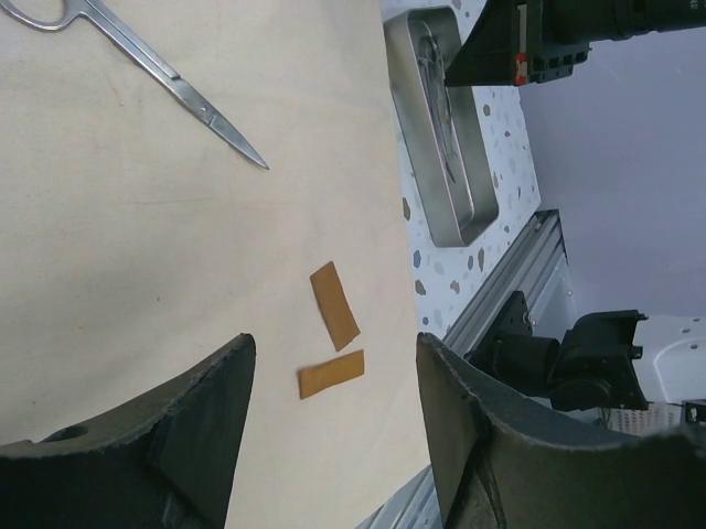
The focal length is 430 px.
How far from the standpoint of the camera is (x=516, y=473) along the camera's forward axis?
61 millimetres

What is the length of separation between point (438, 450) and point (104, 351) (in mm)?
153

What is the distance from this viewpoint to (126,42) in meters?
0.20

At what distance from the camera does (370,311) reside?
1.062 feet

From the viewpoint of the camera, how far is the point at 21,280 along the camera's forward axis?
6.54 inches

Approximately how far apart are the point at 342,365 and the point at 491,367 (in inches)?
8.40

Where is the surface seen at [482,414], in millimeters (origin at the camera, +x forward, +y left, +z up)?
(80, -23, -27)

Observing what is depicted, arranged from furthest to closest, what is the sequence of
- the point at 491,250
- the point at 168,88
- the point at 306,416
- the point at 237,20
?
the point at 491,250 > the point at 306,416 > the point at 237,20 > the point at 168,88

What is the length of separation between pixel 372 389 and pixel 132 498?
270 mm

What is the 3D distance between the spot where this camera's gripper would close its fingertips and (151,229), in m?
0.12

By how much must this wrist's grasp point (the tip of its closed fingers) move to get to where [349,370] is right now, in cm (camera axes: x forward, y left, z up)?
(15.7, 0.0, -4.9)

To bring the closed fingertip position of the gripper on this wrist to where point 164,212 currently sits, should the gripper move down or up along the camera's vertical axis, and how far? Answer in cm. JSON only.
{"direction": "up", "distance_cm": 5.2}

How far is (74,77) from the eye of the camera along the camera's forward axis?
0.18 m

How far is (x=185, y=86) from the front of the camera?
216 millimetres

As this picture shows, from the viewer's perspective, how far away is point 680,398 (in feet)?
1.13

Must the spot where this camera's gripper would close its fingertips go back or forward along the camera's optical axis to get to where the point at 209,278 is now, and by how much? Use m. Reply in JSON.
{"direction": "forward", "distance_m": 0.078}

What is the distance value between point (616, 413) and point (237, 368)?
37.7 cm

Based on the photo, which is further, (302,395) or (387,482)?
(387,482)

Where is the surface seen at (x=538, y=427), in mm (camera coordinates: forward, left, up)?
(72, -30, -27)

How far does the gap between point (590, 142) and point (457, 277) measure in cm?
31.8

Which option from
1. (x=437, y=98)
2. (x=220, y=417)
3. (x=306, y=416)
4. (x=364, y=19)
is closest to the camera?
(x=220, y=417)

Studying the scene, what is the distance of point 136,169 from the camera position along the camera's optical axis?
199 millimetres

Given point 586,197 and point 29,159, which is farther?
point 586,197

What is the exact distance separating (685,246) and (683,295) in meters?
0.08

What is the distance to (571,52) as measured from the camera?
0.997 ft

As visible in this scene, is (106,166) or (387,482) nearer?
(106,166)

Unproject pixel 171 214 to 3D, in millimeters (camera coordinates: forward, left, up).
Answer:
(211, 93, 27)
